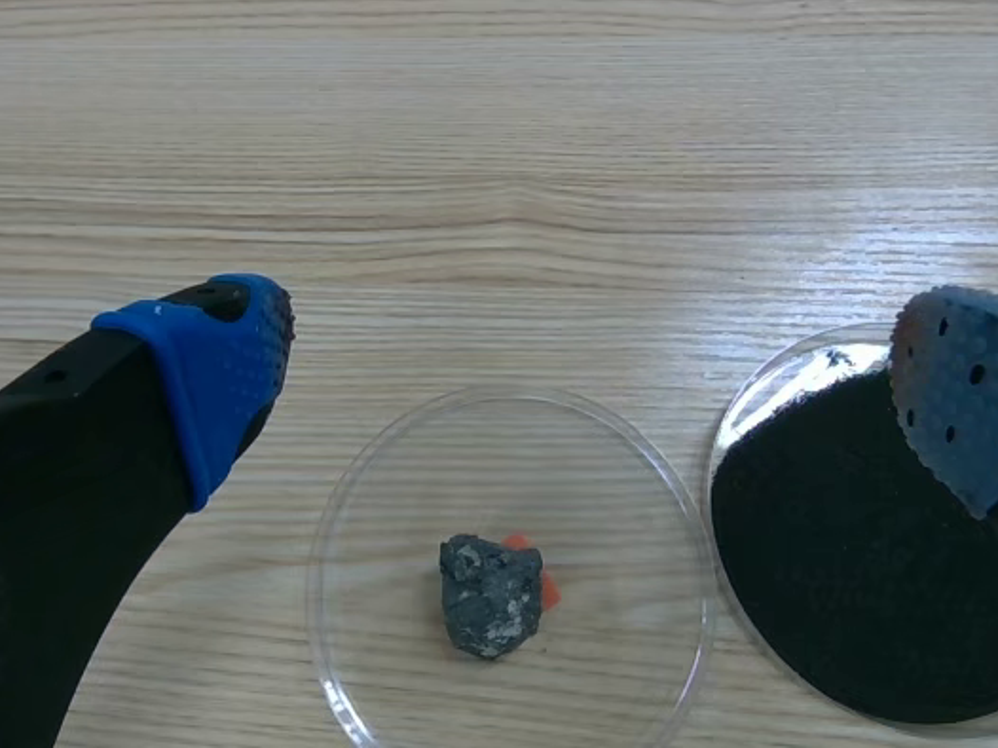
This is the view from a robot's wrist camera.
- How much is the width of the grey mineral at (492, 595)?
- 0.8 in
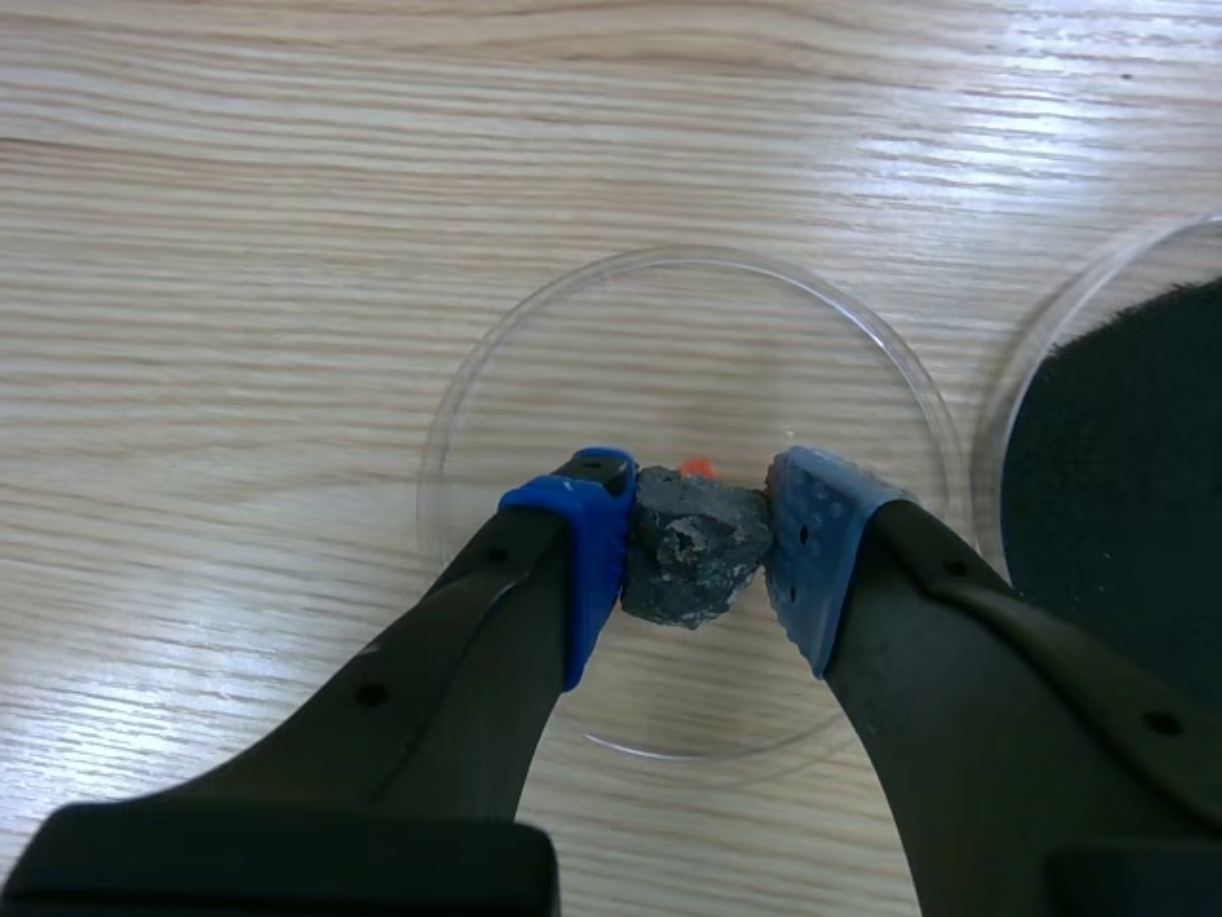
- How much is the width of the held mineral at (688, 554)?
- 0.9 in
